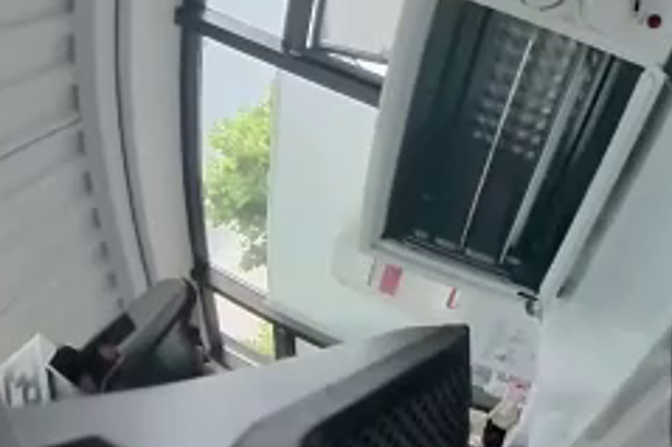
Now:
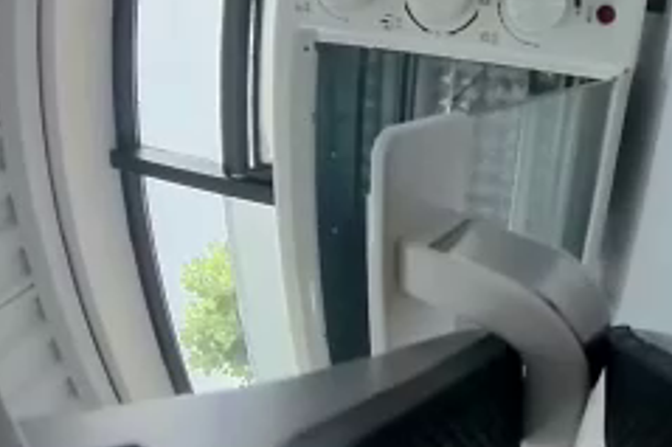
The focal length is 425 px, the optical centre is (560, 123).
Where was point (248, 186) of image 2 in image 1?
[302, 64]
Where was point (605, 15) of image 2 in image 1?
[654, 22]
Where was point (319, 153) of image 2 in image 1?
[422, 68]
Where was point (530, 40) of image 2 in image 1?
[595, 26]
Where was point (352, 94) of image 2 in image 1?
[450, 31]
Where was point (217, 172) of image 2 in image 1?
[275, 46]
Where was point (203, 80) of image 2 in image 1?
out of view
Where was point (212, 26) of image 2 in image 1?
out of view
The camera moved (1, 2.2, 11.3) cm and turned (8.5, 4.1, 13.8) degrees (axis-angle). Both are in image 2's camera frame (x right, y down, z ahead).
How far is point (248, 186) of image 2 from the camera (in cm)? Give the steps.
In image 1: (302, 64)
Lens distortion: too large to triangulate
Depth by eye ≈ 139.2 cm
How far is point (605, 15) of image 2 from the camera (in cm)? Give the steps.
In image 1: (654, 22)
Lens distortion: small
Without the rotation = (654, 22) rotated by (-8.5, -4.1, -13.8) degrees = (602, 72)
Shift in y = 72 - 15 = 57 px
Pixels from centre = 72 - 123 = -51 px
Depth = (focal length × move down - pixels from centre × move ahead) / shift = (425 × 2.2 - (-51) × 11.3) / 57 = (935 - (-576.3)) / 57 = 1511.3 / 57 = 26.5 cm
